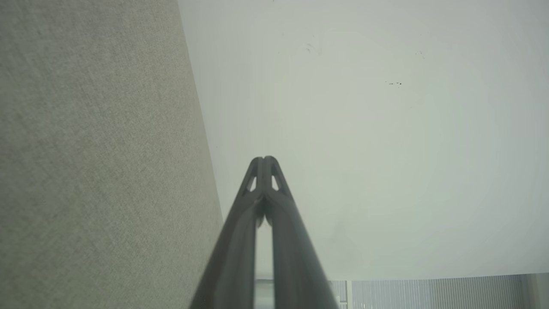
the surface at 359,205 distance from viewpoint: 664 millimetres.
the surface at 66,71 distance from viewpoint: 132 millimetres.
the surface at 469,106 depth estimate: 476 millimetres.
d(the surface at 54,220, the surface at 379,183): 655 millimetres.
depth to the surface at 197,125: 335 millimetres.
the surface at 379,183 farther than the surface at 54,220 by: 476 millimetres.
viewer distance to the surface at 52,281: 125 millimetres.
